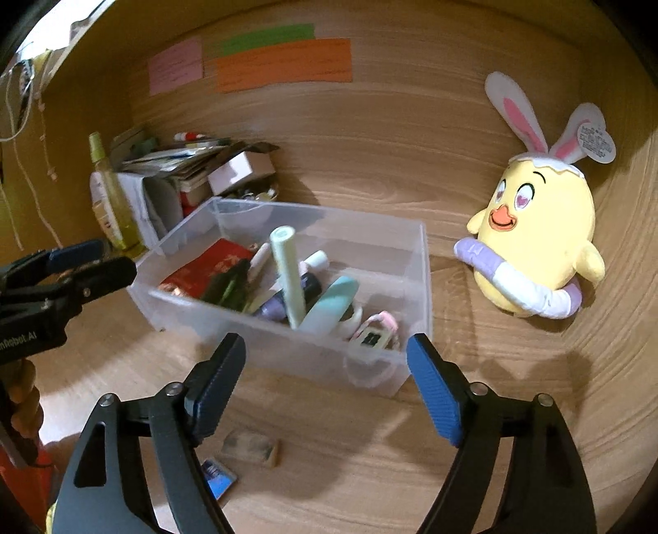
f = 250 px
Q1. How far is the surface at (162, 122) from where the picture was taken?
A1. 35.4cm

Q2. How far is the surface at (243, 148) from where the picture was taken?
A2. 31.8cm

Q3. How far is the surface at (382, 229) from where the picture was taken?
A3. 26.1cm

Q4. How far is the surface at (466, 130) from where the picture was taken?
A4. 24.5cm

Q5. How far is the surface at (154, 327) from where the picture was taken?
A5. 23.6cm

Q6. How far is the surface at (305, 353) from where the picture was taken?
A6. 16.2cm

